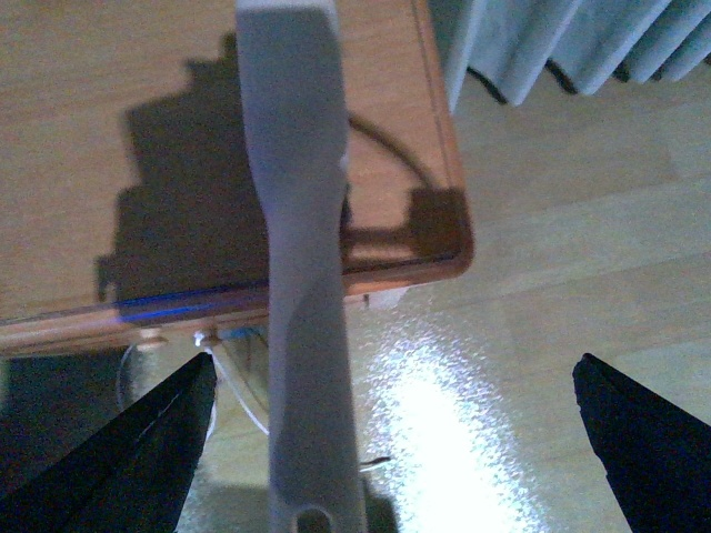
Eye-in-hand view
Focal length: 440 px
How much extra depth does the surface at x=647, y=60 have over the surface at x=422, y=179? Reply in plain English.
Relative to the camera, the surface at x=647, y=60 is deeper than the surface at x=422, y=179 by 45.8 centimetres.
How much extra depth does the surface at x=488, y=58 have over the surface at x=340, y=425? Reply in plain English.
Relative to the camera, the surface at x=488, y=58 is deeper than the surface at x=340, y=425 by 56.0 centimetres.
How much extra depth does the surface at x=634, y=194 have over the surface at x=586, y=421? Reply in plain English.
Relative to the camera, the surface at x=634, y=194 is deeper than the surface at x=586, y=421 by 64.9 centimetres.
